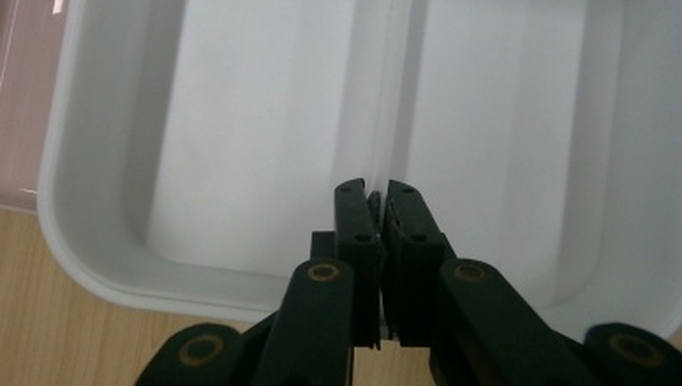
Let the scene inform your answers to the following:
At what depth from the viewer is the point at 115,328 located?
31.7 centimetres

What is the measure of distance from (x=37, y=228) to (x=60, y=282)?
53 mm

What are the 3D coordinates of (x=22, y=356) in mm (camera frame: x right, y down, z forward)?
(-276, 142, 323)

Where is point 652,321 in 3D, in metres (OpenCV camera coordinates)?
(0.125, 0.051, 0.154)

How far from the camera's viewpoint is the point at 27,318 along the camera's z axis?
1.065 ft

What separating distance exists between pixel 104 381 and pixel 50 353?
0.055 m

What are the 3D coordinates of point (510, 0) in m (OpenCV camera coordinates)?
(0.094, -0.106, 0.212)

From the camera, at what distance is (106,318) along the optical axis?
0.318m

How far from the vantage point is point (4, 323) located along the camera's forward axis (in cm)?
32.6

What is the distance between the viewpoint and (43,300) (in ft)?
1.064

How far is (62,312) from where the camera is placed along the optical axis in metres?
0.322

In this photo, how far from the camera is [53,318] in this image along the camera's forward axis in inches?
12.70

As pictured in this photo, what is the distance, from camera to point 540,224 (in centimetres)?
18.6

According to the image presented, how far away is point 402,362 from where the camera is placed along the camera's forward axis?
0.979 feet
